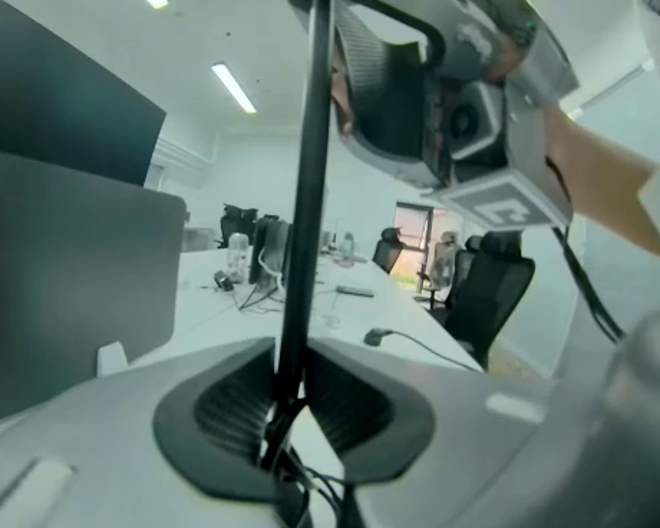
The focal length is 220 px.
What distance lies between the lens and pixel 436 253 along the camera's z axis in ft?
11.252

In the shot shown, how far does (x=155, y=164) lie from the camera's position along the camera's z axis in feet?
9.329

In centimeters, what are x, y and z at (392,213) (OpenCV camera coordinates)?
(121.9, -95.5, 412.1)

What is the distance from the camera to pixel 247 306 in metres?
0.569

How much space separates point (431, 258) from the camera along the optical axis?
402.4 cm

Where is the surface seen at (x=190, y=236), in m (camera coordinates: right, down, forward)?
(-2.762, -0.511, 3.684)

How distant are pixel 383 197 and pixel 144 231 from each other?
4261mm

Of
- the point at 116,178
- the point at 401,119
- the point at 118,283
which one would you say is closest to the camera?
the point at 401,119

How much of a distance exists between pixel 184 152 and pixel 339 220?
10.226 ft

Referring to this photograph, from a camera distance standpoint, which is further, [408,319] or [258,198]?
[258,198]

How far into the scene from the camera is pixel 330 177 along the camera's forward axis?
13.043ft

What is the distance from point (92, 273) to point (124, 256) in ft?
0.148

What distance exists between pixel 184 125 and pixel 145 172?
4143mm

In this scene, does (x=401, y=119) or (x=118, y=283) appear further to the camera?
(x=118, y=283)

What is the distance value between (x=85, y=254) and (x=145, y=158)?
346mm

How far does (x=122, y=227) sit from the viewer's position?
17.3 cm

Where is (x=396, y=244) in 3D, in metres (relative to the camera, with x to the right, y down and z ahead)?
(0.723, -0.199, 2.351)

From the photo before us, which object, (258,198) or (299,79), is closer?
(299,79)

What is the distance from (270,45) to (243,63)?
0.602 m

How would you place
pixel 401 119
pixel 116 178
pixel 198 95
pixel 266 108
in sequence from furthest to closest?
pixel 266 108 > pixel 198 95 > pixel 116 178 > pixel 401 119

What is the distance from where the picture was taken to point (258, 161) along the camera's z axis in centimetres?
388.6

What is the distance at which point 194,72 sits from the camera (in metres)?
2.205

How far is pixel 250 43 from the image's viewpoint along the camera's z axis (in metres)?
1.915
